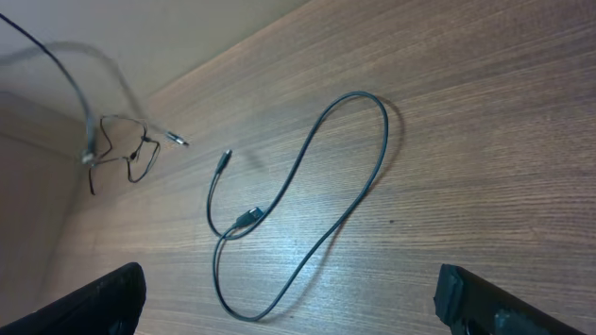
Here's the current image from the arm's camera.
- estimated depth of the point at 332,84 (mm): 388
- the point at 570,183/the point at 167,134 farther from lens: point at 167,134
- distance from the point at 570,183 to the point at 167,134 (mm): 617
